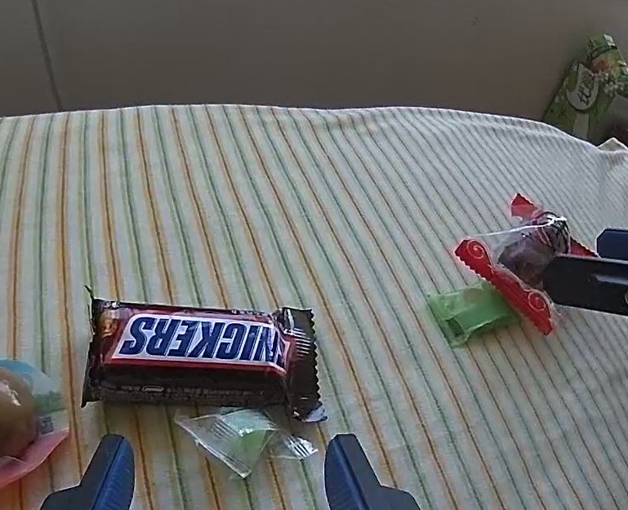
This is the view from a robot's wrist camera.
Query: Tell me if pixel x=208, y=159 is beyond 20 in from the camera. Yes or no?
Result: No
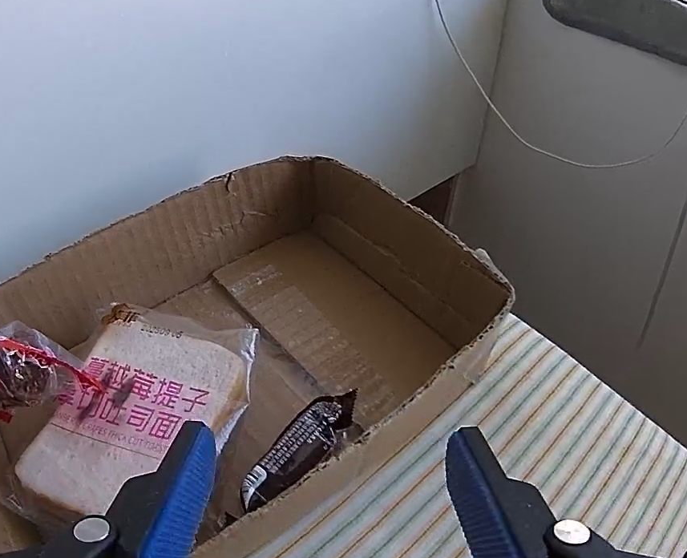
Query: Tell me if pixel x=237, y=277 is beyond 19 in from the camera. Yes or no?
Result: No
